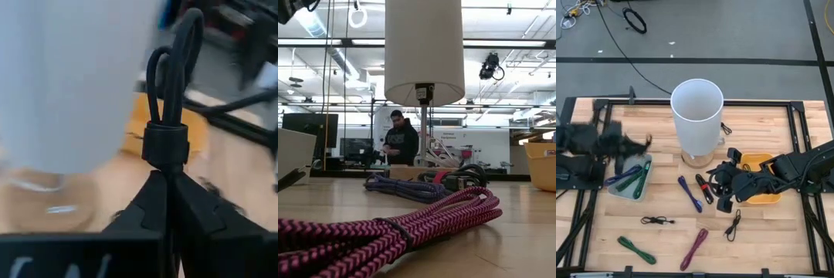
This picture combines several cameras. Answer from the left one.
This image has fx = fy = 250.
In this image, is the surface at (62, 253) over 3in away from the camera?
No
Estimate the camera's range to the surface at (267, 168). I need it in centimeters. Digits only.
67.2
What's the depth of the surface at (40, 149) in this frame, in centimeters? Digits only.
23.9
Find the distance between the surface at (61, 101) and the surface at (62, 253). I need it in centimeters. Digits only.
18.4
